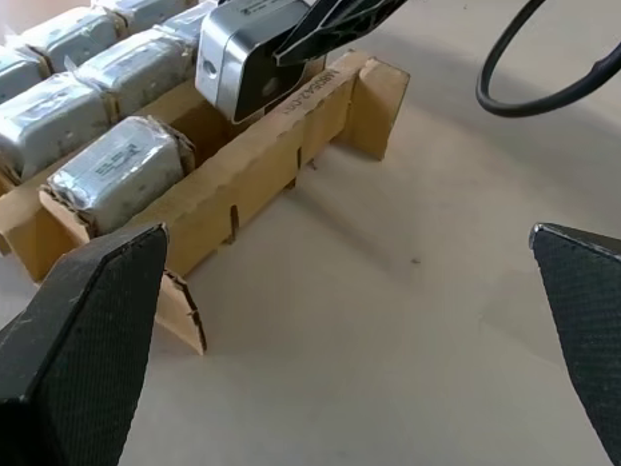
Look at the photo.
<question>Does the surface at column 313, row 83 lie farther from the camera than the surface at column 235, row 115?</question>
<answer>Yes</answer>
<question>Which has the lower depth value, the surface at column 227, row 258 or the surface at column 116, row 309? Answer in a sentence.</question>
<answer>That's the surface at column 116, row 309.</answer>
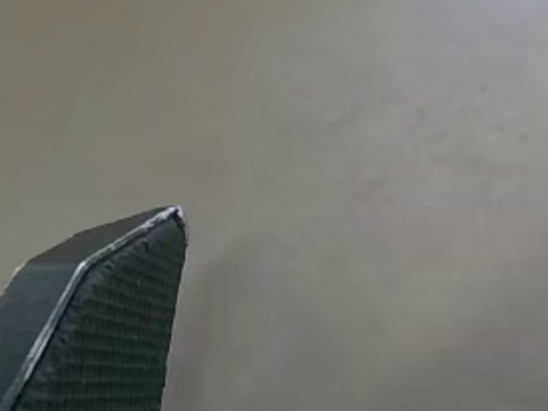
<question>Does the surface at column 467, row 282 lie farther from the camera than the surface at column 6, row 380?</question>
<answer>Yes</answer>
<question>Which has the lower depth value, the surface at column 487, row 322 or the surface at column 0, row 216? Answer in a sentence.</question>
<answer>That's the surface at column 487, row 322.</answer>
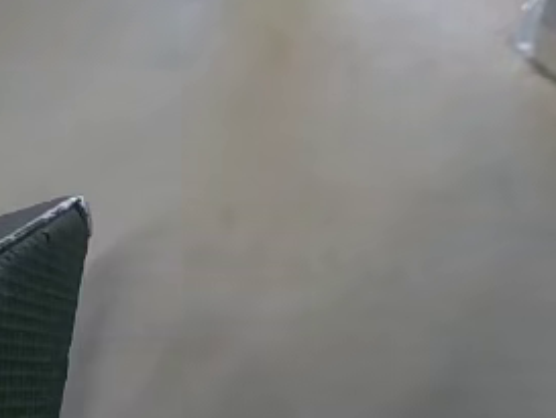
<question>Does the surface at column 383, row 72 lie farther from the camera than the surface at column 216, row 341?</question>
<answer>Yes</answer>
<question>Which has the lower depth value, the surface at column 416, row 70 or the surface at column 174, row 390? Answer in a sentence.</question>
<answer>That's the surface at column 174, row 390.</answer>
